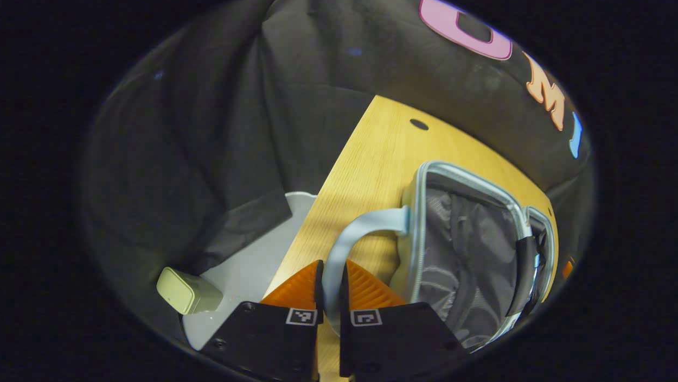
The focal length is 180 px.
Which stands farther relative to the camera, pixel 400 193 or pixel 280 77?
pixel 280 77

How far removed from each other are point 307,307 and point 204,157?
1.750 ft

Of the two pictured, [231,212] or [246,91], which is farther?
[231,212]

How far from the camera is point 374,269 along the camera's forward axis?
0.164 m

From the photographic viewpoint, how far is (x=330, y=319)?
0.290ft

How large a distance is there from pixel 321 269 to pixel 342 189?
0.134 m

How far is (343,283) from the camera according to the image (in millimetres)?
99

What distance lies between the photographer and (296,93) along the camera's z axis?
0.475m

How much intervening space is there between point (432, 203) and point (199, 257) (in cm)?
79.9

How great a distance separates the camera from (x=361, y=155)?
280 mm

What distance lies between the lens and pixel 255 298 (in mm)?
549

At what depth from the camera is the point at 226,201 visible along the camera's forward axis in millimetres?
562

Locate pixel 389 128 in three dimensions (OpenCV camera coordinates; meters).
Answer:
(0.111, -0.156, 0.350)

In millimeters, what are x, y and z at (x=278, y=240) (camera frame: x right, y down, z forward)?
(-276, 256, 730)

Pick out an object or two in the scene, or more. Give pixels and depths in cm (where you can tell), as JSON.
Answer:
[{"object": "small box", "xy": [186, 290]}, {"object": "pale handle", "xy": [349, 239], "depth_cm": 13.5}]

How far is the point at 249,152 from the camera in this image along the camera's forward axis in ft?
1.756

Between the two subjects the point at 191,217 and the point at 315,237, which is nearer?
the point at 315,237

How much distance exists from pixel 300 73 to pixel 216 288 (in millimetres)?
1005
